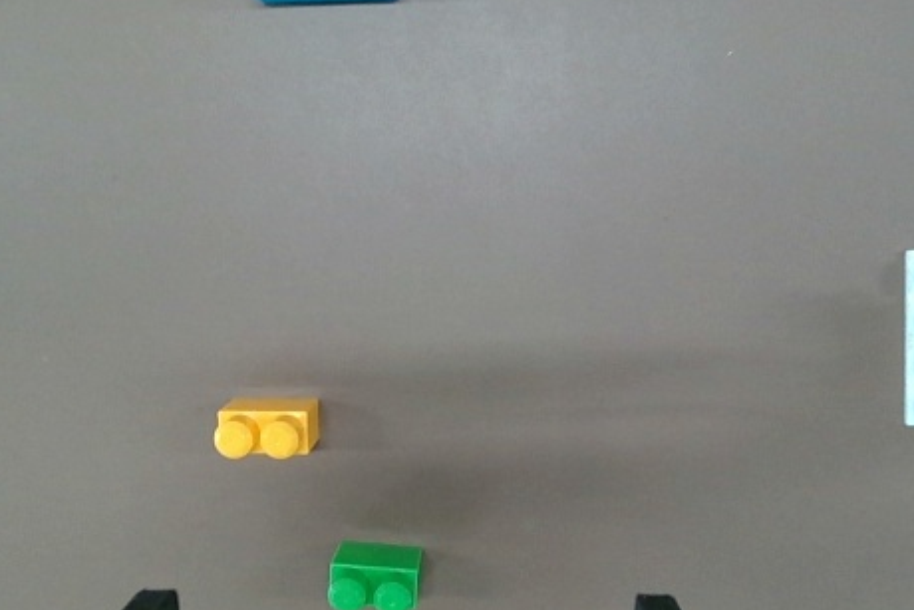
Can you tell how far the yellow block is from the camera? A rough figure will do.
53 cm
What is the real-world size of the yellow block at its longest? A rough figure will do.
7 cm
